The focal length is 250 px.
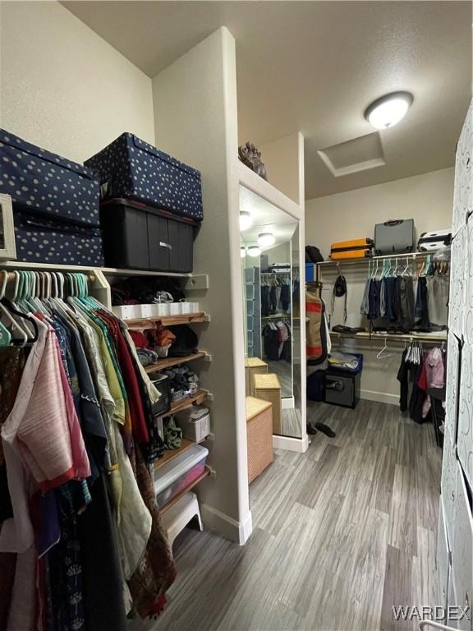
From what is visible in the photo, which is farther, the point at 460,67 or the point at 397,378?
the point at 397,378

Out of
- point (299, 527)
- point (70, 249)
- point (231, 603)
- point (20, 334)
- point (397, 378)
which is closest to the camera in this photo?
point (20, 334)

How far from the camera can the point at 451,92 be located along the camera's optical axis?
177cm

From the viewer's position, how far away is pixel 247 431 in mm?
1867

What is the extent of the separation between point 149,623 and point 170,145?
7.95 feet

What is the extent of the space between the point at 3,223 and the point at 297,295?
204 centimetres

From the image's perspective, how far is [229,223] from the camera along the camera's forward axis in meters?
1.34

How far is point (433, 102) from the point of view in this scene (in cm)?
186

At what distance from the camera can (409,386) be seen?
3.05 metres

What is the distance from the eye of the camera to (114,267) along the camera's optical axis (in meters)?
1.14

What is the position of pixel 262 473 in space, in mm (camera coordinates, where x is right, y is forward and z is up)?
(210, 2049, -1283)

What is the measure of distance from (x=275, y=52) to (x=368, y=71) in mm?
606

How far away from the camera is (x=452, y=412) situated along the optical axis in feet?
3.48

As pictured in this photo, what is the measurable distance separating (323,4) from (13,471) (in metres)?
2.22

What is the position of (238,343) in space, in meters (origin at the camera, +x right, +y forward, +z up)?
(0.01, 1.42, -0.16)

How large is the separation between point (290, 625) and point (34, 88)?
2.59 m

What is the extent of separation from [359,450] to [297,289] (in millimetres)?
1576

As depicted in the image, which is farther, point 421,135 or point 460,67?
point 421,135

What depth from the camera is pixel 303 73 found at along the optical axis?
5.12 ft

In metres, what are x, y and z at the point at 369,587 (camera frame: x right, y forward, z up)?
(0.64, 1.22, -1.31)

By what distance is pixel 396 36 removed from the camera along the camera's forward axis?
1366 millimetres

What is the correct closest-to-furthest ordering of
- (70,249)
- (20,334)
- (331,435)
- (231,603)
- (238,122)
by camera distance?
(20,334) < (70,249) < (231,603) < (238,122) < (331,435)

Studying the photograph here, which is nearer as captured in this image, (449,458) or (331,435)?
(449,458)
